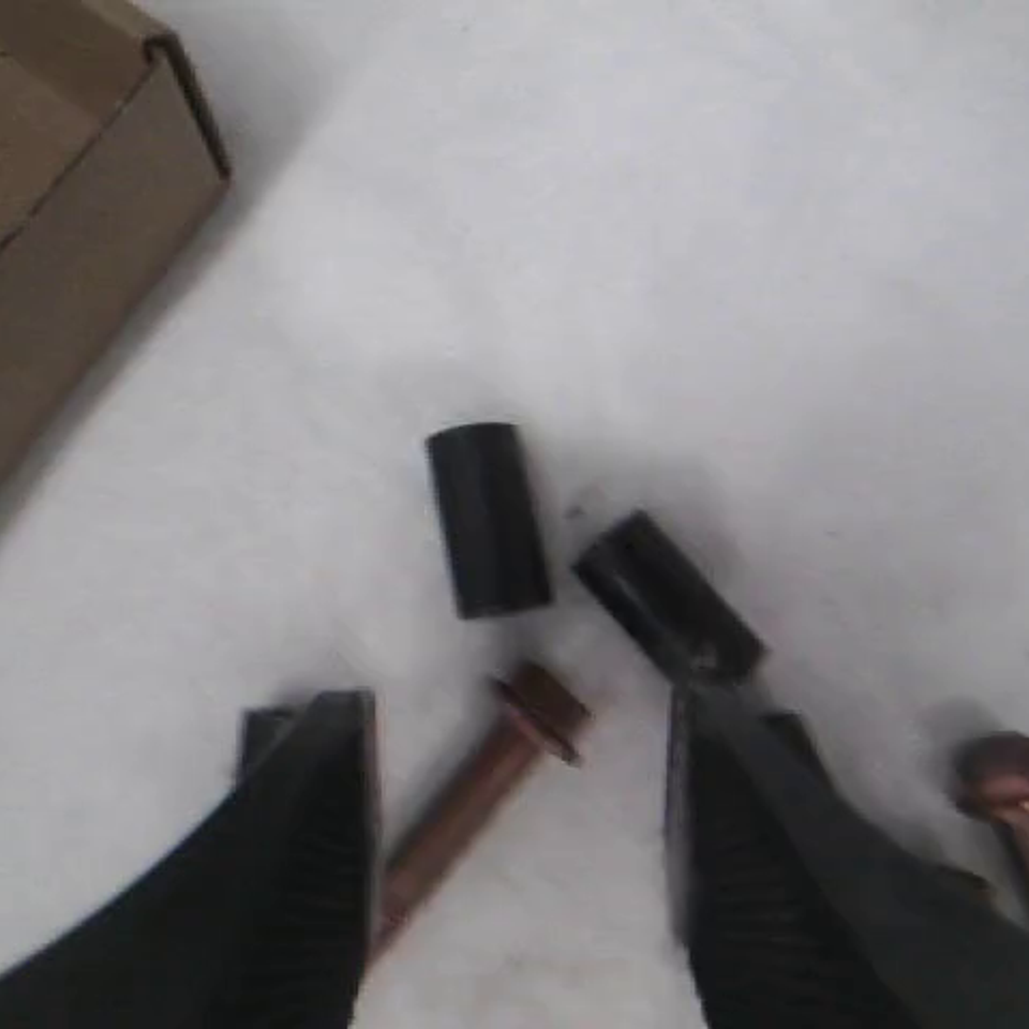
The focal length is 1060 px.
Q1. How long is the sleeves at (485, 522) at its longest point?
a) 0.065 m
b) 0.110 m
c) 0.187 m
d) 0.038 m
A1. d

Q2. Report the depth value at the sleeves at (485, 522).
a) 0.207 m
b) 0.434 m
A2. a

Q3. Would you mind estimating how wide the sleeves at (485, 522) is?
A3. 0.020 m

